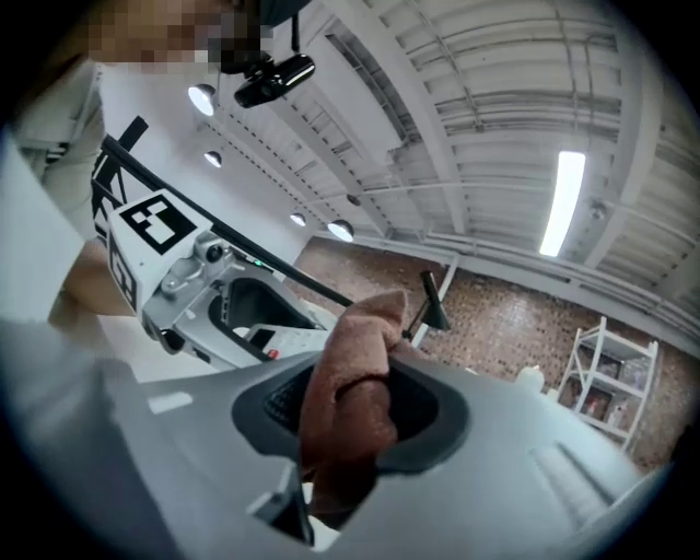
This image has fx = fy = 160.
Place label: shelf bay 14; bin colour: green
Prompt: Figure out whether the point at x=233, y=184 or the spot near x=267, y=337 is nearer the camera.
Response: the spot near x=267, y=337

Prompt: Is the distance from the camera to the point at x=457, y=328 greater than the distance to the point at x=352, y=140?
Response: yes

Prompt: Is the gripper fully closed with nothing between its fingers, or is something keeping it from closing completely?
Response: Something between its fingers is keeping it from closing completely.

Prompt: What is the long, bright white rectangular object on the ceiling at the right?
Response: A ceiling light

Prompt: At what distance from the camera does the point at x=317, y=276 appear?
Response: 5.03 m

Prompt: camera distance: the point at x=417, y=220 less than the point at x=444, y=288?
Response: no

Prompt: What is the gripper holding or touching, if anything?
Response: It is holding a reddish-brown piece of cloth.

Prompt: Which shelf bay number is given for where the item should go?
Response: Bay 14

